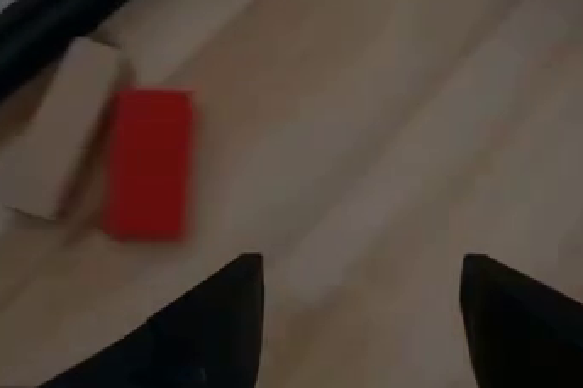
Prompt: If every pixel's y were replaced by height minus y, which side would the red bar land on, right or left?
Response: Left.

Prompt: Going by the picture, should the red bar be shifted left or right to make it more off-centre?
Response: Left.

